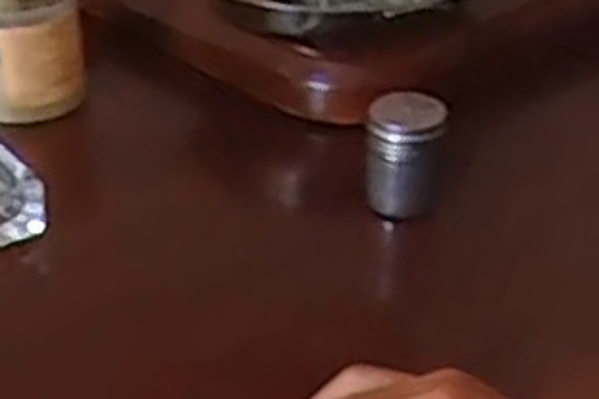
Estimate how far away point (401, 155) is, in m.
0.723
